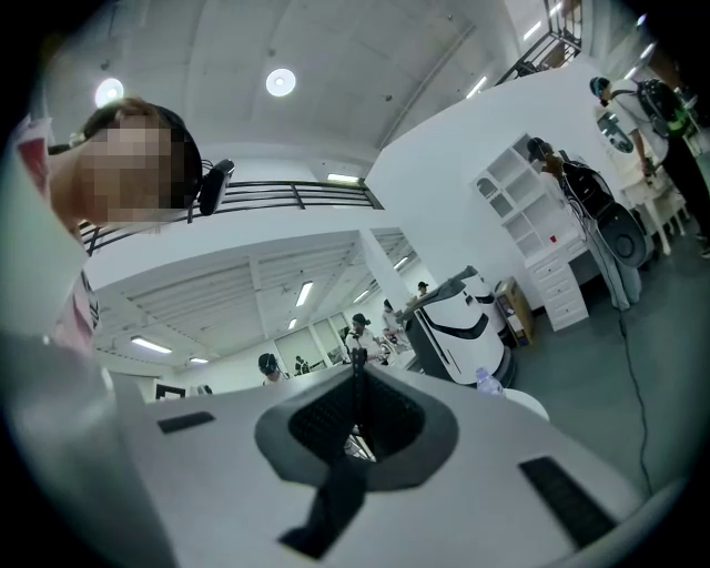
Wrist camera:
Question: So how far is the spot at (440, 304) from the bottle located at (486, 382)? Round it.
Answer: 3 ft

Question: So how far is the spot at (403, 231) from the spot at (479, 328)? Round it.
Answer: 7 ft

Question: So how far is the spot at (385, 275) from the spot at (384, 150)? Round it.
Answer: 8 ft

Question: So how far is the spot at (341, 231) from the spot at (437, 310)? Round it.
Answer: 5 ft

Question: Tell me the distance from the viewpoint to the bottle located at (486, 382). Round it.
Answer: 1 ft

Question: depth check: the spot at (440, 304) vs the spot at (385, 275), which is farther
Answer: the spot at (385, 275)

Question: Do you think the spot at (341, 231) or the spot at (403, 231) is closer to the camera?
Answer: the spot at (341, 231)

